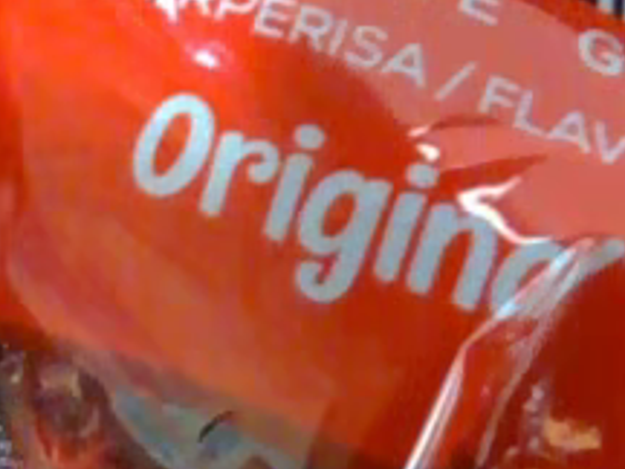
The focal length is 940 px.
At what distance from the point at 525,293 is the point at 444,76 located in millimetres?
17

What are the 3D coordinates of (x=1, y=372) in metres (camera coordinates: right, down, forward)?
(-0.025, 0.011, 0.073)

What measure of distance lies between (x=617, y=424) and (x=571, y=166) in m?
0.020

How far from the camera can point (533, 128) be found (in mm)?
68

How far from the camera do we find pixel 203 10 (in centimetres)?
6.4

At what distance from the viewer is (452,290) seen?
0.069 meters

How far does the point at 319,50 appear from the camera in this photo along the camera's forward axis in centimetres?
6.5

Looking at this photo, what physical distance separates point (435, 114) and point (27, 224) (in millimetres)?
31

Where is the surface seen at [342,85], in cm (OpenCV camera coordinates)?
(0.2, -1.0, 6.5)

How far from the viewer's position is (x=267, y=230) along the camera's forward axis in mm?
68

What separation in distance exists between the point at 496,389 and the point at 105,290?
30 millimetres

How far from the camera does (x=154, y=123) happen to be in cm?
6.6

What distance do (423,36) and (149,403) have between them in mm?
34

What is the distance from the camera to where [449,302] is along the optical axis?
0.069 metres

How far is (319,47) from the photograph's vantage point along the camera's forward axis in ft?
0.213

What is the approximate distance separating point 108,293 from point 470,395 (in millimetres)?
28

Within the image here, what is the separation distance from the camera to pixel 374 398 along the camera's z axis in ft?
0.232

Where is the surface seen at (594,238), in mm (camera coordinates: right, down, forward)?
(20, 0, 70)
